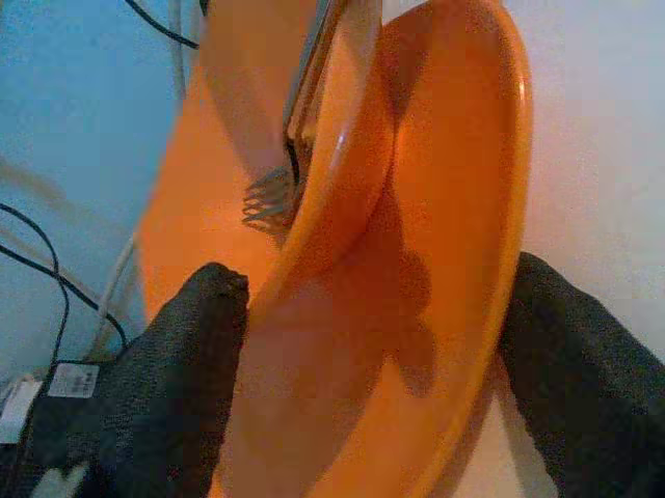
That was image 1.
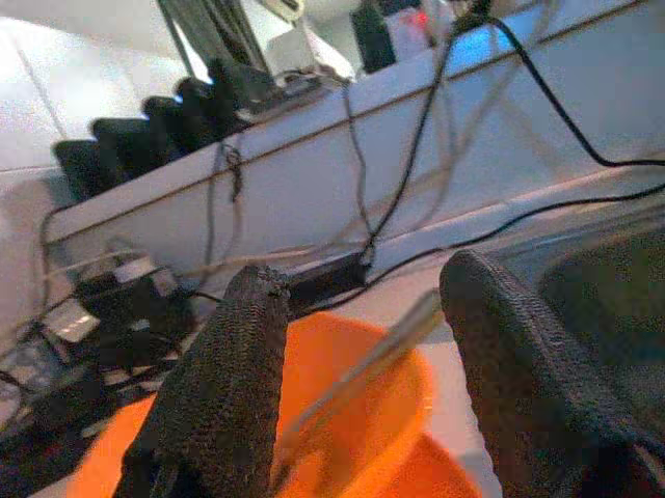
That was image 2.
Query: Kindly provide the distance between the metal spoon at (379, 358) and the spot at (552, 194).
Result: 37.5 cm
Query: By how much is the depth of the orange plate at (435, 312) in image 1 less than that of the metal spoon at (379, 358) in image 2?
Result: 12.4 cm
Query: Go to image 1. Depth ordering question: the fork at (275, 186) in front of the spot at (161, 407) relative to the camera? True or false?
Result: false
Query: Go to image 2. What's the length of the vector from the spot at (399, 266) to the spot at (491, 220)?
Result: 12.5 cm
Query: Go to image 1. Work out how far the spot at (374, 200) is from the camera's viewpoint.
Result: 12.4 cm
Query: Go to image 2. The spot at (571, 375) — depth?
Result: 6.0 cm
